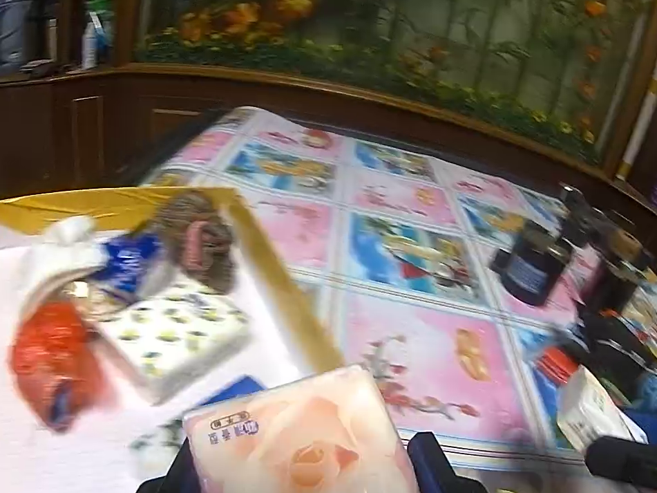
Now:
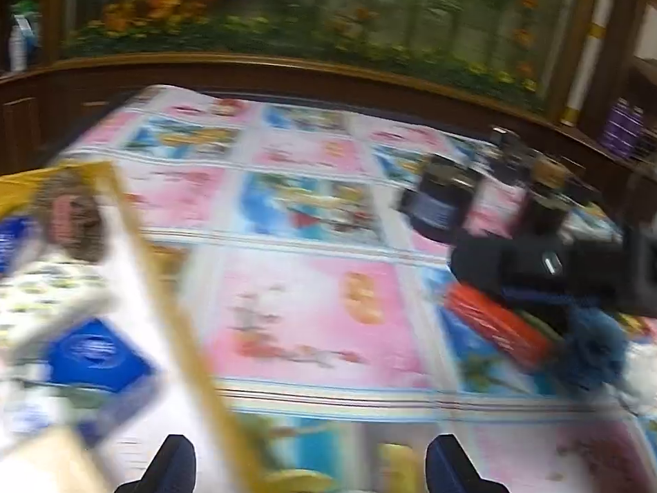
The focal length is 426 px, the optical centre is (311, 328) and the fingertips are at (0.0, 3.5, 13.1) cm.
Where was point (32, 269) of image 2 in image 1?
[170, 294]
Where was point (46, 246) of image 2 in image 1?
[172, 269]
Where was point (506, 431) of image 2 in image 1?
[589, 484]
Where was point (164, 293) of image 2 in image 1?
[308, 336]
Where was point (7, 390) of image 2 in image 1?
[147, 419]
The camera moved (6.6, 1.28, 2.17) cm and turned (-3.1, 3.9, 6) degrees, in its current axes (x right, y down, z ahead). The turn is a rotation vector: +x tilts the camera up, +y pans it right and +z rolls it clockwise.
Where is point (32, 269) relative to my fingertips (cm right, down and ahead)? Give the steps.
Same point in image 1: (170, 294)
Lens distortion: too large to triangulate
Depth ≈ 21.6 cm
Right of the camera ≈ -17.0 cm
Down from the camera ≈ -3.6 cm
From the fingertips = (right, down, depth) - fingertips = (-17.0, -3.6, 21.6) - (0.0, 3.5, 13.1) = (-17.0, -7.1, 8.5) cm
Between the fingers? no
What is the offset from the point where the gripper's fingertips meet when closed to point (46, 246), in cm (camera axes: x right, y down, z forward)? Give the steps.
Same point in image 1: (172, 269)
Lens distortion: too large to triangulate
Depth ≈ 25.5 cm
Right of the camera ≈ -18.8 cm
Down from the camera ≈ -5.8 cm
From the fingertips = (right, down, depth) - fingertips = (-18.8, -5.8, 25.5) - (0.0, 3.5, 13.1) = (-18.8, -9.3, 12.4) cm
Between the fingers? no
